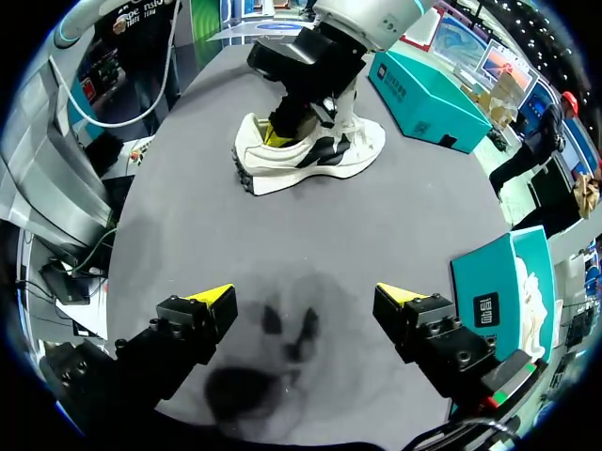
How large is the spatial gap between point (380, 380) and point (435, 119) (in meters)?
0.55

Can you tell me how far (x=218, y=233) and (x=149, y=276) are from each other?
141 mm

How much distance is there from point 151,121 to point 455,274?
178.8cm

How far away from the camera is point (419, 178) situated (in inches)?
14.94

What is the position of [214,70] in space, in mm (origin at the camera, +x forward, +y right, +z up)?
(520, -324, 520)

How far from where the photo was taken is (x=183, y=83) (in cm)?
182.4

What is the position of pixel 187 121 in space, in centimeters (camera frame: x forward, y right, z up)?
(38.3, -28.5, 22.9)

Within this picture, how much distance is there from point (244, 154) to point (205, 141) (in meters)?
0.17

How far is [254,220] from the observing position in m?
0.29

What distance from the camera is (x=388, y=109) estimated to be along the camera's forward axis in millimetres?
493

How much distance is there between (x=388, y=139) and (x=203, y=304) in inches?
18.83

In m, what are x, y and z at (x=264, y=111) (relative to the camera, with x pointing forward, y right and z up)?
(0.416, -0.095, 0.245)

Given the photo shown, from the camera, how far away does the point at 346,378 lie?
0.668 feet

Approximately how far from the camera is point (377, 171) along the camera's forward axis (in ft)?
1.21

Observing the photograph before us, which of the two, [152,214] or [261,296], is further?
[152,214]

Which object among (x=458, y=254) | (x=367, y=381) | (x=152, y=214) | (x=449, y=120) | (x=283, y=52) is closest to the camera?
(x=283, y=52)

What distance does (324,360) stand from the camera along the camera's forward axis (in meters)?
0.21

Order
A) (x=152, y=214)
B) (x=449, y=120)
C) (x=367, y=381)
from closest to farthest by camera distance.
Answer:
1. (x=367, y=381)
2. (x=152, y=214)
3. (x=449, y=120)

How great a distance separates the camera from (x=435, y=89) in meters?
0.55

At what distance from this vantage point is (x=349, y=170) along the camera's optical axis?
1.110 feet

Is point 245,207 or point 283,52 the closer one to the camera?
point 283,52

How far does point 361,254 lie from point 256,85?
519 mm
